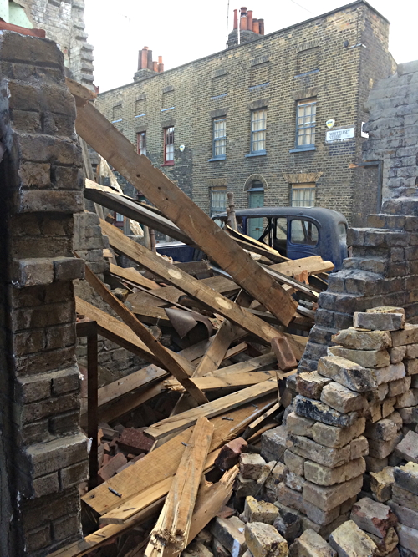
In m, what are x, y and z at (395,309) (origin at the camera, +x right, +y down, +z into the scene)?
(1.67, 0.28, 3.93)

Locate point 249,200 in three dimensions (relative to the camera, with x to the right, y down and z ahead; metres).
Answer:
(1.76, -3.42, 19.16)

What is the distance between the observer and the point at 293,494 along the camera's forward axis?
3.46 meters

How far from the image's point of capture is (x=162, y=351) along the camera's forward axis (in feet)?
13.7

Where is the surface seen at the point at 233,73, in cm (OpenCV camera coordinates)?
(108, -902, 1931)

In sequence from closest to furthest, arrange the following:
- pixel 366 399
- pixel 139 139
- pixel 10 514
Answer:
1. pixel 10 514
2. pixel 366 399
3. pixel 139 139

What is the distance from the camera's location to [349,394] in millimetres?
3277

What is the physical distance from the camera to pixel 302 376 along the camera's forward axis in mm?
3611

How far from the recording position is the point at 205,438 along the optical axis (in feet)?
13.8

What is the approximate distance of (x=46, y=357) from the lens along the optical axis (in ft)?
8.95

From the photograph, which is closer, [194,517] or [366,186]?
[194,517]

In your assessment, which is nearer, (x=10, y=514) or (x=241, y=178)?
(x=10, y=514)

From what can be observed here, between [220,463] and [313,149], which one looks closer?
[220,463]

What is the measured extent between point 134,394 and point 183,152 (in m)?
18.5

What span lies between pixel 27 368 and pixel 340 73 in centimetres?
1633

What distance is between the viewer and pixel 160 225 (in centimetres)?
552

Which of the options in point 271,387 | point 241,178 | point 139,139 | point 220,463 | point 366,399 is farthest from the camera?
point 139,139

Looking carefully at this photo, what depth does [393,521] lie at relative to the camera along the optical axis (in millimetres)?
3299

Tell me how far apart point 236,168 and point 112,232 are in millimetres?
14333

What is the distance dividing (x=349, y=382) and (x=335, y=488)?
79 cm

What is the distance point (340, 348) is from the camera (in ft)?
12.2

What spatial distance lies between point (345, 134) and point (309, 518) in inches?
579

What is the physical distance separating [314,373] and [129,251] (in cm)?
332
